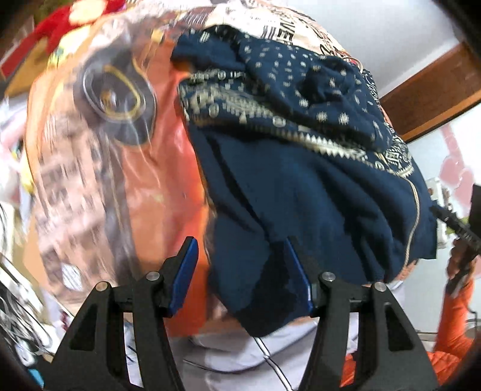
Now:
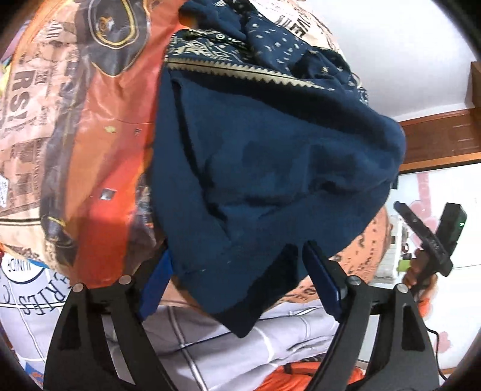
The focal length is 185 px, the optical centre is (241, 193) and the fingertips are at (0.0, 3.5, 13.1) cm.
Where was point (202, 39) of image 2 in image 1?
[207, 83]
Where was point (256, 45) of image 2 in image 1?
[261, 78]
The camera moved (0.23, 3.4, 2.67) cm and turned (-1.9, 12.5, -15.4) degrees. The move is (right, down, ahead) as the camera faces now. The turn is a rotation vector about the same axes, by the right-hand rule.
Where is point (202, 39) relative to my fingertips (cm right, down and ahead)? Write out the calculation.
In image 1: (207, 83)
Lens distortion: too large to triangulate
Depth ~ 18.2 cm
Right of the camera ~ -5.3 cm
Down from the camera ~ -21.0 cm
From the fingertips = (right, down, depth) - fingertips = (-5.3, -21.0, 18.2) - (0.0, 3.5, 13.1) = (-5.3, -24.5, 5.1) cm
Between the fingers? no
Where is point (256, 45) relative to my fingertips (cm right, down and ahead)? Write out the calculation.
In image 1: (261, 78)
Lens distortion: too large to triangulate
Depth ~ 17.8 cm
Right of the camera ~ 2.0 cm
Down from the camera ~ -18.7 cm
From the fingertips = (right, down, depth) - fingertips = (2.0, -18.7, 17.8) - (0.0, 3.5, 13.1) = (2.0, -22.2, 4.7) cm
Between the fingers? no
